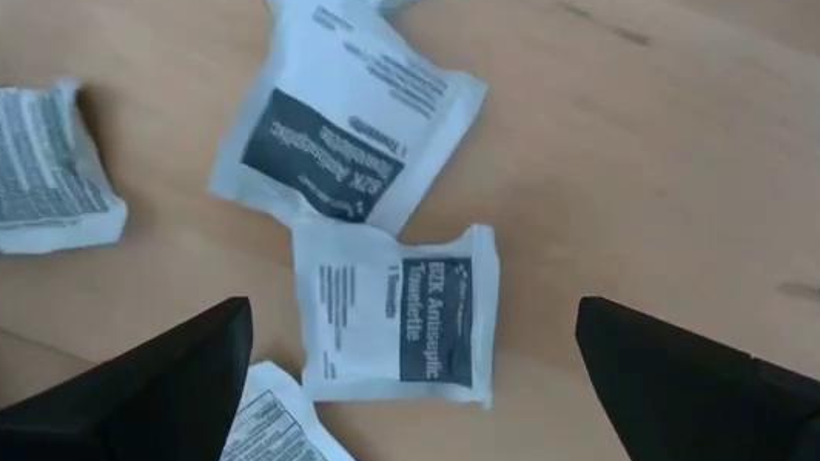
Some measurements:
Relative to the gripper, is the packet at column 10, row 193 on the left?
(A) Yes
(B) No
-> A
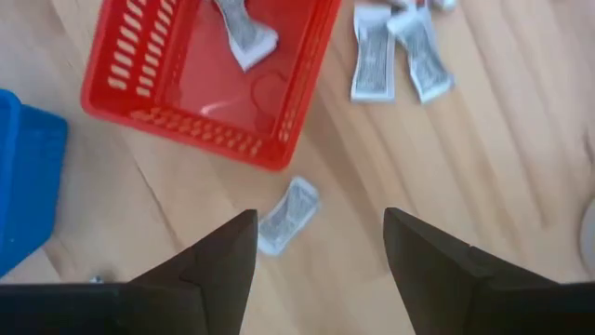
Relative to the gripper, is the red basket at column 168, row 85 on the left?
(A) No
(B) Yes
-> B
